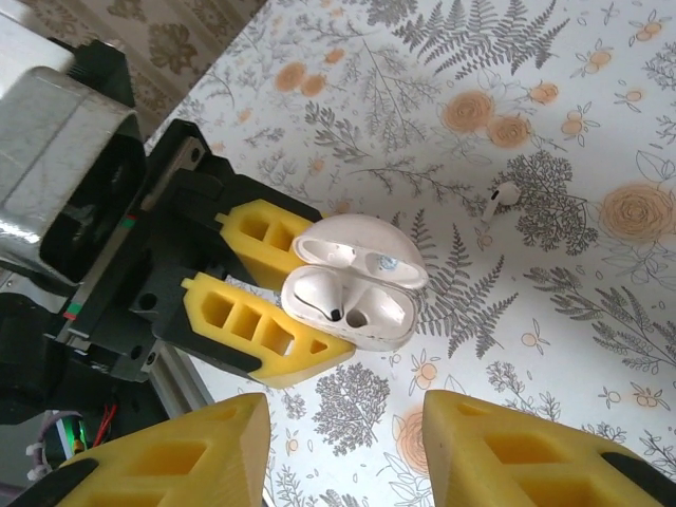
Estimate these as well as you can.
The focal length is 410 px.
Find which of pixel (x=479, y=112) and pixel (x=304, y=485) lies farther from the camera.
Pixel (x=479, y=112)

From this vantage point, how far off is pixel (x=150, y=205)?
Roughly 152 millimetres

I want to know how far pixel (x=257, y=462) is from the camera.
Roughly 83 millimetres

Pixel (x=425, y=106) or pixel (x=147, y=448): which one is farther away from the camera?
Pixel (x=425, y=106)

